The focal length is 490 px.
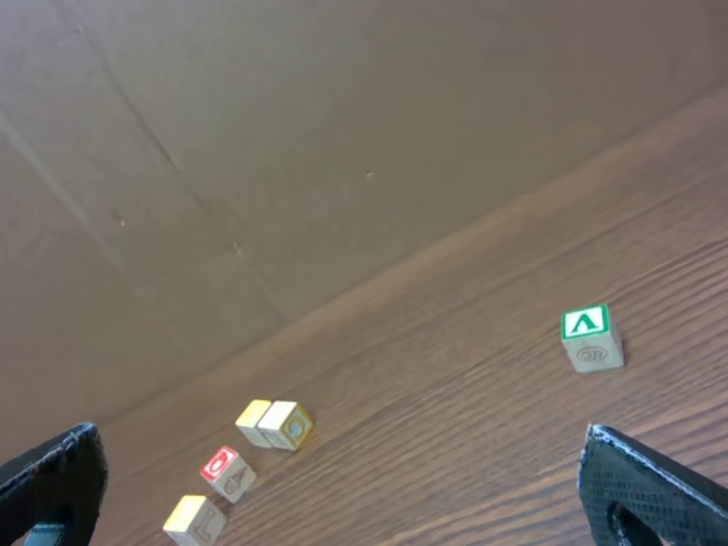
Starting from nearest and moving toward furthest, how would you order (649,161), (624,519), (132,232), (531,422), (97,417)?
1. (624,519)
2. (531,422)
3. (649,161)
4. (132,232)
5. (97,417)

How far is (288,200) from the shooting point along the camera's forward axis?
60.0cm

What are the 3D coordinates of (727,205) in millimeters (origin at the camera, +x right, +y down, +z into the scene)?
(286, -53, 398)

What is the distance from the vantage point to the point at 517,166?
0.600m

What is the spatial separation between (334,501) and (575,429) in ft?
0.564

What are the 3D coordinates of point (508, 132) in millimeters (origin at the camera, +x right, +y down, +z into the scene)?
(169, -165, 585)

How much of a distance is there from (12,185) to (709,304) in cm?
70.4

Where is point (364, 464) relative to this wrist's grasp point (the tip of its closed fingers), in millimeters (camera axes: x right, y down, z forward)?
(5, 109, 272)

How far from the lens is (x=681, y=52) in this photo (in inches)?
22.17

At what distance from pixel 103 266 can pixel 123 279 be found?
30 mm

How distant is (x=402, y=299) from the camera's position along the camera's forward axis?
548 millimetres

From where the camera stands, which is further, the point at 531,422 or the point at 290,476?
the point at 290,476

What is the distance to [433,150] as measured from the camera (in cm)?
58.7

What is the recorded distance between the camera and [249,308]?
65.2 cm

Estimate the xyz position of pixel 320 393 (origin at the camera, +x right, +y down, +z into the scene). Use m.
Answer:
(-0.042, 0.117, 0.478)

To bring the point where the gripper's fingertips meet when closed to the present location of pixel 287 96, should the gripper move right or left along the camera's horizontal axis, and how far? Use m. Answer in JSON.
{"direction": "left", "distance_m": 0.082}

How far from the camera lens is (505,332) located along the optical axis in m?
0.410

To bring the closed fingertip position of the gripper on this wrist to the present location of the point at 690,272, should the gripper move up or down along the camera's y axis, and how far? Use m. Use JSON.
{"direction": "up", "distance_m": 0.035}

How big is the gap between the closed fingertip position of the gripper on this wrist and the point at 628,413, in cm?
25.8

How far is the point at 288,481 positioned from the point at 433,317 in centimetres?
20.1

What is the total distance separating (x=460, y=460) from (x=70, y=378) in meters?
0.601

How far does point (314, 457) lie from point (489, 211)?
1.213 ft

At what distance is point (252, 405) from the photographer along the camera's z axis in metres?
0.463

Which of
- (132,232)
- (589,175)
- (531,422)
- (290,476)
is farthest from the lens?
(132,232)

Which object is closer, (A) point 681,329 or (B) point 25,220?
(A) point 681,329

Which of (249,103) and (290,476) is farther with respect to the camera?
(249,103)

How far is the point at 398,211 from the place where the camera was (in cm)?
61.2
